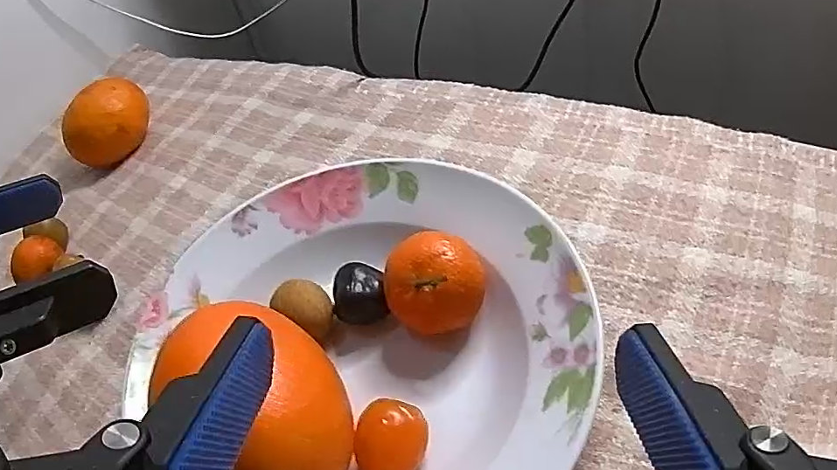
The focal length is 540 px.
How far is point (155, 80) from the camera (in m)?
0.43
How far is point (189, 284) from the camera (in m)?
0.21
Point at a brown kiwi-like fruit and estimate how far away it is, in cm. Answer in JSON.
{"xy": [302, 306], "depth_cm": 19.8}
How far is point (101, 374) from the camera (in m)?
0.22
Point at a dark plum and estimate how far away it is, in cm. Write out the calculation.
Position in the image: (359, 293)
Edge pixels: (358, 262), (361, 326)
Size in the image = sqrt((361 - 358)^2 + (326 - 262)^2) = 64 px
Physical size ≈ 2.5 cm
Depth = focal length * physical size / size in the image = 540 * 2.5 / 64 = 21.1 cm
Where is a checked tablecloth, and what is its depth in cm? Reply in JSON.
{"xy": [787, 247], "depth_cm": 19.8}
